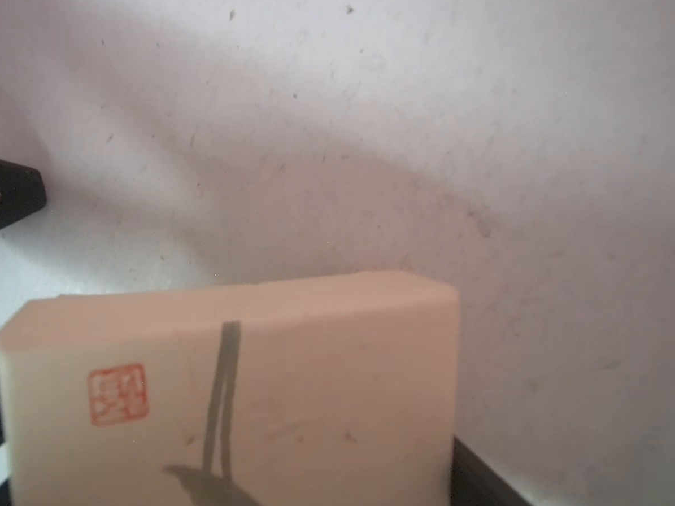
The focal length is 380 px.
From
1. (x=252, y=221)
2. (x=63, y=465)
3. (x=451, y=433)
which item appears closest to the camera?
(x=63, y=465)

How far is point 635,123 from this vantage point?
0.349ft

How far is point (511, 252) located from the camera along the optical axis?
0.113 m

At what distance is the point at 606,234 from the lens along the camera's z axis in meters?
0.110

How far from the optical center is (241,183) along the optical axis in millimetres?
118

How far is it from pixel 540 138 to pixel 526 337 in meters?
0.049

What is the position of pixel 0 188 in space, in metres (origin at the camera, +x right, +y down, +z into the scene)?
(-0.122, -0.022, 0.114)

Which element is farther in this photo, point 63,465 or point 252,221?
point 252,221

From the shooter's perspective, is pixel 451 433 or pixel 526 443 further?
pixel 526 443

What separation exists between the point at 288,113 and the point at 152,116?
4.9cm

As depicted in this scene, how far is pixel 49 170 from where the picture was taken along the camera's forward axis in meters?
0.126

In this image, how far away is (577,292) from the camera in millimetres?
113

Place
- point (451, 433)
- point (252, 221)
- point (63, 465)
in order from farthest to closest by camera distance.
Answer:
1. point (252, 221)
2. point (451, 433)
3. point (63, 465)

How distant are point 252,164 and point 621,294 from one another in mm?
102

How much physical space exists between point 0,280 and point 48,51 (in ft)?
0.298

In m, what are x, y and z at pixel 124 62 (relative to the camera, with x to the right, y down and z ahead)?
(-0.074, -0.062, 0.117)

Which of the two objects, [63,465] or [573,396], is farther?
[573,396]

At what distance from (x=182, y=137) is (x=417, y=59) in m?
0.074

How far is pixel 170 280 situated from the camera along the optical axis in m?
0.125

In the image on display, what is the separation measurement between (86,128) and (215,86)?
5.4 cm

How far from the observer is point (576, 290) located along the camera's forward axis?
0.372 ft

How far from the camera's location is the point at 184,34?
0.114 metres

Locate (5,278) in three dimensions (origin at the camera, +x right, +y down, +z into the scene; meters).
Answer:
(-0.140, 0.011, 0.134)
